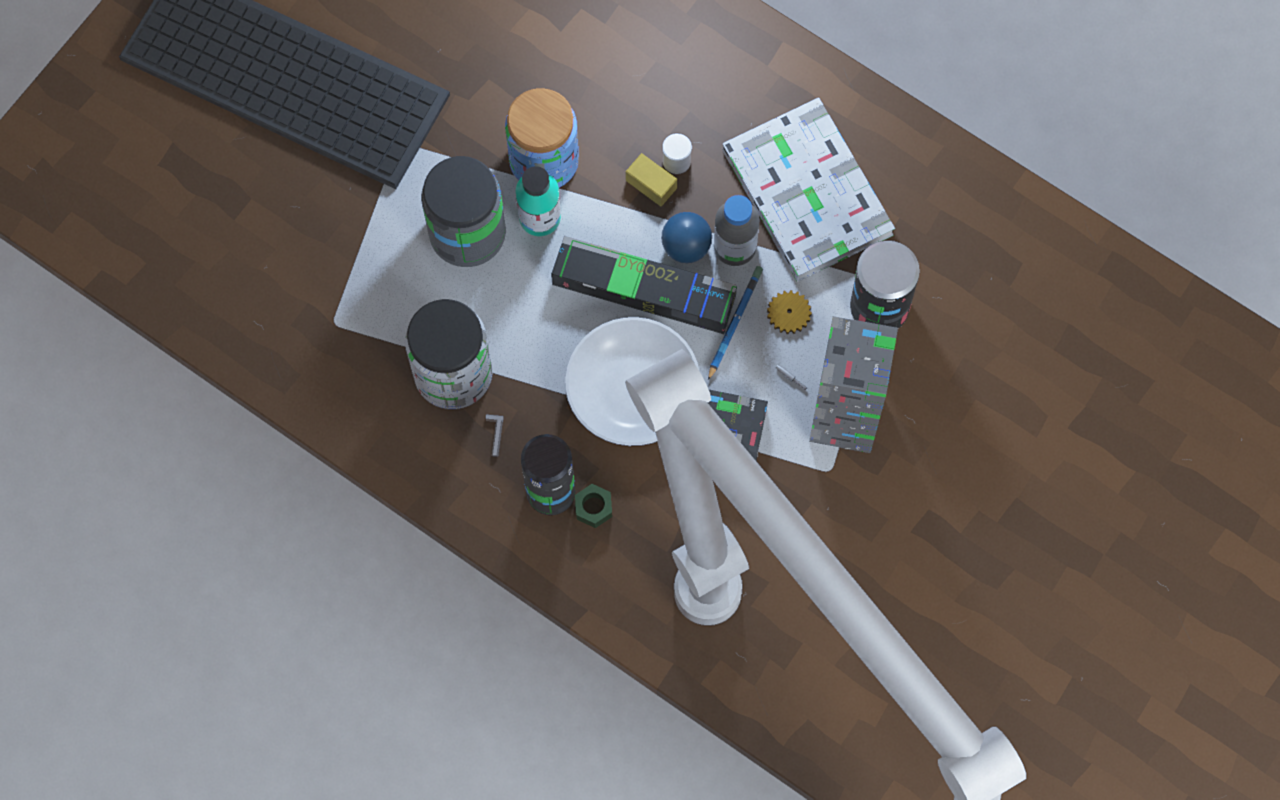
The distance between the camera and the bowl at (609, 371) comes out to 2.9 metres.
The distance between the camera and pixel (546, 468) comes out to 2.7 metres.
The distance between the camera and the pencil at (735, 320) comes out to 2.9 metres.
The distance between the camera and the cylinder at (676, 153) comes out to 2.9 metres.
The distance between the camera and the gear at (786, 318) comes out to 2.9 metres.
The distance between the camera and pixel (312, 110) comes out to 3.0 metres.
